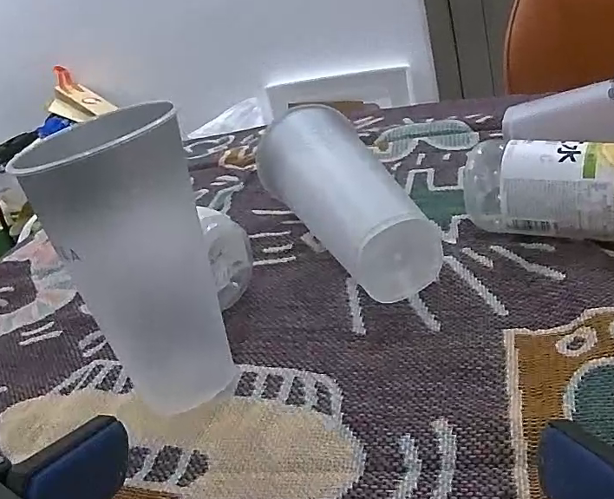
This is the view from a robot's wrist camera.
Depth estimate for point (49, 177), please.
About 24.3 centimetres.
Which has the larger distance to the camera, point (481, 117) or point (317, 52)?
Point (317, 52).
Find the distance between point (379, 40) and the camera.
About 183.4 centimetres.
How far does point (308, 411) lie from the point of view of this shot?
About 30.5 centimetres.
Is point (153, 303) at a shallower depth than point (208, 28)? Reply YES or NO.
YES.
